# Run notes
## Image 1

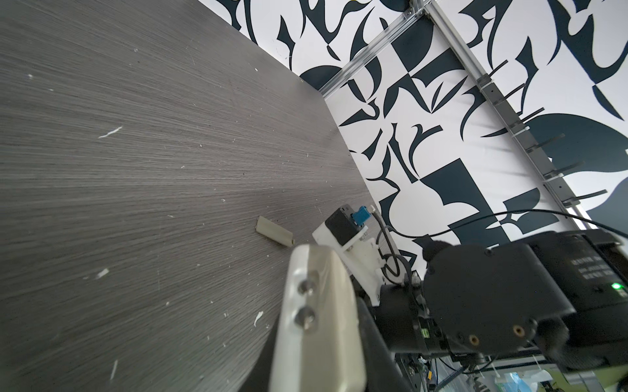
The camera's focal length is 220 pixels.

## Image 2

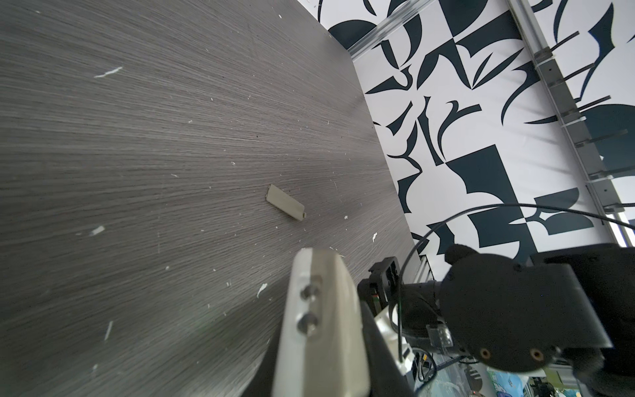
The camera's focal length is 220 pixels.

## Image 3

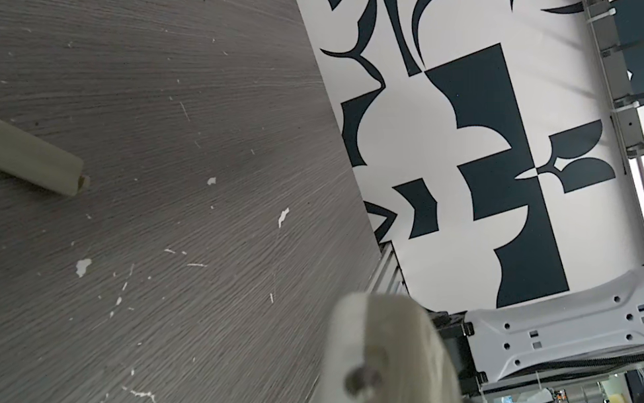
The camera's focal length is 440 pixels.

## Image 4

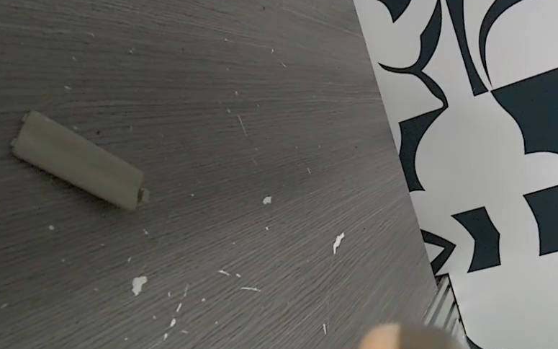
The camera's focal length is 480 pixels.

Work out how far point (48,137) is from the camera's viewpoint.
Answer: 266 mm
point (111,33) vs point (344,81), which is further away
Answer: Point (344,81)
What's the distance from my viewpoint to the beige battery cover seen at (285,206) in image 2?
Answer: 283 mm
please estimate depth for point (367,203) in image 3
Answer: 818 mm
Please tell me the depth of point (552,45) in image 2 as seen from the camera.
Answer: 561 mm
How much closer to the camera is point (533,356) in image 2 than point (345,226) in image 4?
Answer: 392 mm
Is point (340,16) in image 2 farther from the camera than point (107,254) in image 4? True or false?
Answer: True
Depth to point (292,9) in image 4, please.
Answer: 539 mm
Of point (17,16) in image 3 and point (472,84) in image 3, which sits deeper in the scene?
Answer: Point (472,84) in image 3
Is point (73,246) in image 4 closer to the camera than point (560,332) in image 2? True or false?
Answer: False
